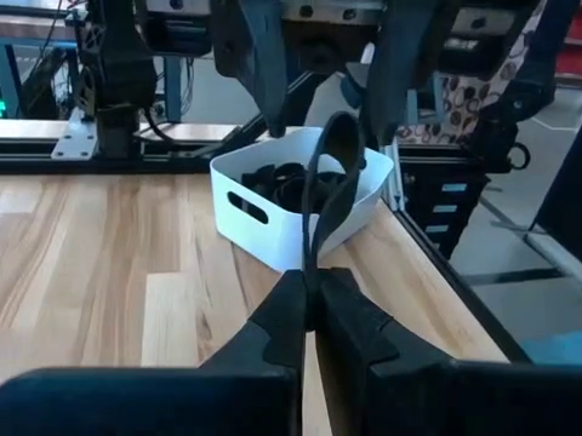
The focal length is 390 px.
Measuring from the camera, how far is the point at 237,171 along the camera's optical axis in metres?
0.46

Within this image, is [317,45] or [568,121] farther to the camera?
[568,121]

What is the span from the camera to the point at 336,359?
0.08m

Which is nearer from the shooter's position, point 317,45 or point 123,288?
point 317,45

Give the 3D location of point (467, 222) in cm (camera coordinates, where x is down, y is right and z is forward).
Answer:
(0.8, 32.3, 73.4)

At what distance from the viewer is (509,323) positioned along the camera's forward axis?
1690 mm

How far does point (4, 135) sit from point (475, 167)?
2.465 feet

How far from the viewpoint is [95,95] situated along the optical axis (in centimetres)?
46.7

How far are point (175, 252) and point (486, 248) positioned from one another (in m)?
2.09

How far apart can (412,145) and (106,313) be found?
1.850 feet

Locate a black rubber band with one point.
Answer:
[327,170]

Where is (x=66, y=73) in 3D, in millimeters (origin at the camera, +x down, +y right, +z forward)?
(-875, -1359, 2302)

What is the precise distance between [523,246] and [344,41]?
7.790 ft

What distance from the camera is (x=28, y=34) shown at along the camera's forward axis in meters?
1.28

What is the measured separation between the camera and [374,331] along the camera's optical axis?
70 mm

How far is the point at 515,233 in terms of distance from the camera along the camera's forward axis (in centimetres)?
231.4

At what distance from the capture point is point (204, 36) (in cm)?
20.3

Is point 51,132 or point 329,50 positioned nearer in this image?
point 329,50
